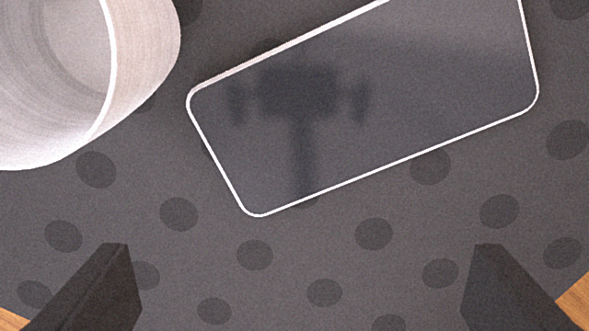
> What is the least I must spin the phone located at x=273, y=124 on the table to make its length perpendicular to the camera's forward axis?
roughly 24 deg
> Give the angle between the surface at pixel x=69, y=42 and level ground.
roughly 0 deg
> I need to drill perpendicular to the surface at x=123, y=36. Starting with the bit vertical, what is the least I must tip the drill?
roughly 90 deg
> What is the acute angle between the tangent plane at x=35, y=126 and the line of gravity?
roughly 4 deg
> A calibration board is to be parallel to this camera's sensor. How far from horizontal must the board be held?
roughly 21 deg
